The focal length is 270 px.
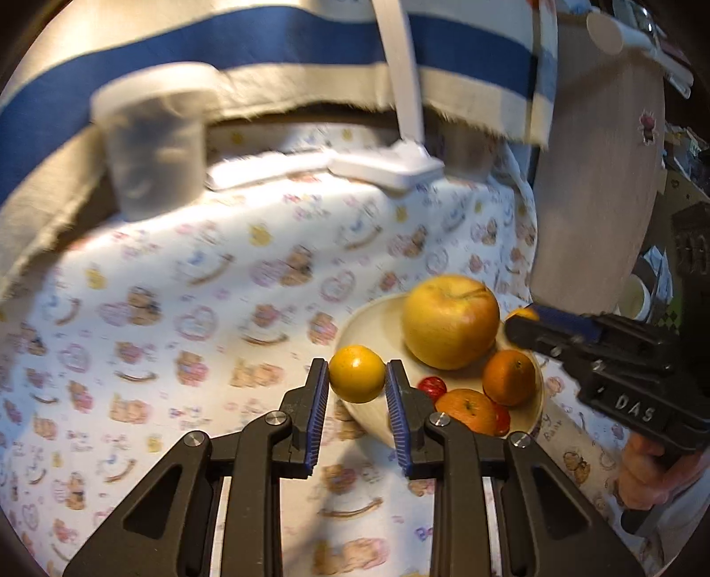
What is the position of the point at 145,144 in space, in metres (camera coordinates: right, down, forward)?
(-0.139, -0.101, 0.120)

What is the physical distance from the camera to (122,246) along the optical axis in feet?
0.436

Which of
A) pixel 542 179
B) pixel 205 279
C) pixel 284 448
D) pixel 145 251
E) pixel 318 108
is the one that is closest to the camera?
pixel 284 448

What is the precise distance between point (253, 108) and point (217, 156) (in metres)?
0.077

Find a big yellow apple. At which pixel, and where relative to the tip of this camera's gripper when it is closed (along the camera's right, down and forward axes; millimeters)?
(450, 322), offset (74, -15, 66)

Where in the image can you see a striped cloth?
(266, 45)

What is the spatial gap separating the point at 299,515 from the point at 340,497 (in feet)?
0.100

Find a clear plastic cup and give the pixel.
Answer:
[152,142]

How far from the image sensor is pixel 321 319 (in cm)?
26.3

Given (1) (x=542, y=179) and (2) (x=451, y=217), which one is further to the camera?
(1) (x=542, y=179)

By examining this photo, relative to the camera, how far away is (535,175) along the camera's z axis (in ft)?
1.073

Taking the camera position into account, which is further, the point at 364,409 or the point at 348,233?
the point at 348,233

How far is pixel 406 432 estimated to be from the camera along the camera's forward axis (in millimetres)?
72

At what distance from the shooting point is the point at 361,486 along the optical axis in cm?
15.3

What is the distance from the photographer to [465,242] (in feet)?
1.050

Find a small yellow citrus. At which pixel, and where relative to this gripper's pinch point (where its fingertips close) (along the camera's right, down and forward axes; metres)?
(356, 374), offset (0.001, -0.001, -0.015)

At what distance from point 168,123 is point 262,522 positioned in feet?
0.688

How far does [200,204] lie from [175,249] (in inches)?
1.51

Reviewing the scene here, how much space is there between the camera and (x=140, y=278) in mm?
149

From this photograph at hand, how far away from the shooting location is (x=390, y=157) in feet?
0.796

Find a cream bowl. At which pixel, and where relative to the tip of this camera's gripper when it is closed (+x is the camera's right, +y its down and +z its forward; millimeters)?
[368,320], offset (15, -11, 139)

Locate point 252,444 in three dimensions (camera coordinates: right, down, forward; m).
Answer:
(-0.028, 0.042, 0.065)
